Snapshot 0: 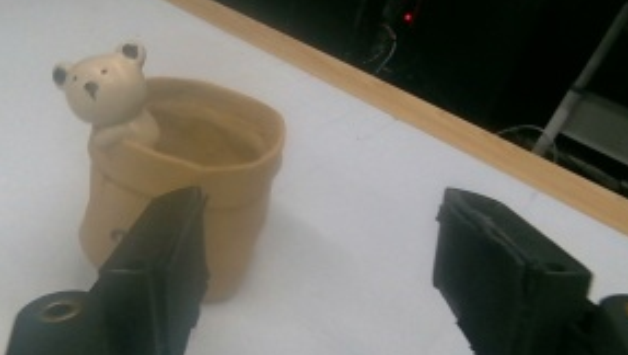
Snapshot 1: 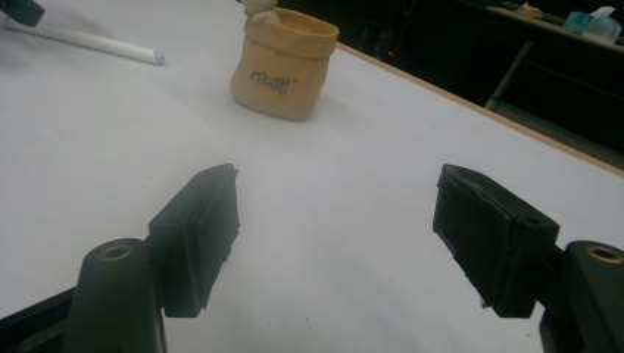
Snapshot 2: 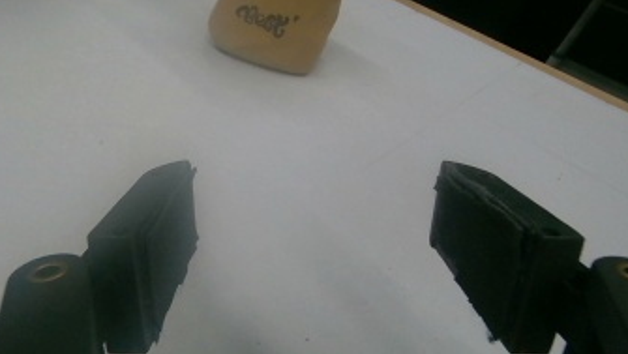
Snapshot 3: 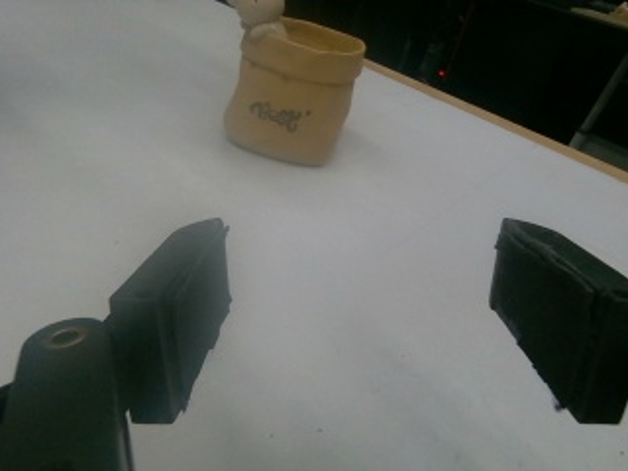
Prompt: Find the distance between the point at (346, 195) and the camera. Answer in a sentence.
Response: In this image, the depth of the point at (346, 195) is roughly 27.2 cm.

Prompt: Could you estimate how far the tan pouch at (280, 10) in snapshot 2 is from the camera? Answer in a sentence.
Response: The distance from the camera to the tan pouch at (280, 10) in snapshot 2 comes out to 24.4 cm.

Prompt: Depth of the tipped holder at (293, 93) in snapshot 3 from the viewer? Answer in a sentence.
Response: Along the camera's viewing axis, the tipped holder at (293, 93) in snapshot 3 is 26.0 cm out.

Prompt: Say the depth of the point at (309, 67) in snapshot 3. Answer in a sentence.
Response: The point at (309, 67) in snapshot 3 sits 25.0 cm from the camera.

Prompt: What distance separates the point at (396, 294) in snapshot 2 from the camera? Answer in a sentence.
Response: The camera is separated from the point at (396, 294) in snapshot 2 by 16.2 cm.

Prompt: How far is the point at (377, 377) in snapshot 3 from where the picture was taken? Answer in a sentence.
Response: The distance from the camera to the point at (377, 377) in snapshot 3 is 16.7 cm.

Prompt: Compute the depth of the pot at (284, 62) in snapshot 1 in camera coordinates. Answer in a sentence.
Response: The pot at (284, 62) in snapshot 1 is at a depth of 25.6 cm.

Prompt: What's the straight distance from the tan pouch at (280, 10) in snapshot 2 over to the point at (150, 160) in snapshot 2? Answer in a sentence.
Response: The distance from the tan pouch at (280, 10) in snapshot 2 to the point at (150, 160) in snapshot 2 is 12.5 cm.

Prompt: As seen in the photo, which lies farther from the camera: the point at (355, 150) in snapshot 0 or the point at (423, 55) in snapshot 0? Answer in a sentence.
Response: Ranking the point at (355, 150) in snapshot 0 and the point at (423, 55) in snapshot 0 by depth, the farther comes out as the point at (423, 55) in snapshot 0.

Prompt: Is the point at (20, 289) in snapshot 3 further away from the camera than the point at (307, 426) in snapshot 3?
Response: yes

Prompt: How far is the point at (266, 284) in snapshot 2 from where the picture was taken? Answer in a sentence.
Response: In camera coordinates, the point at (266, 284) in snapshot 2 has a depth of 14.9 cm.

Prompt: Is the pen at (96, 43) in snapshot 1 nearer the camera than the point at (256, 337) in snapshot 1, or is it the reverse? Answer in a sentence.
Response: Weighing the pen at (96, 43) in snapshot 1 against the point at (256, 337) in snapshot 1 for camera distance, the nearer is the point at (256, 337) in snapshot 1.

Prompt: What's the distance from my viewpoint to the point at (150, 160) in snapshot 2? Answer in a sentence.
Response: The point at (150, 160) in snapshot 2 sits 18.0 cm from the camera.

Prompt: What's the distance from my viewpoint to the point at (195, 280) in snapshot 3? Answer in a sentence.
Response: Measured from the camera, the point at (195, 280) in snapshot 3 is 7.9 cm away.

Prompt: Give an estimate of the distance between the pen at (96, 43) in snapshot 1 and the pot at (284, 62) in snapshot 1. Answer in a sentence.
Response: Taking depth into account, the pen at (96, 43) in snapshot 1 and the pot at (284, 62) in snapshot 1 are 19.8 cm apart.

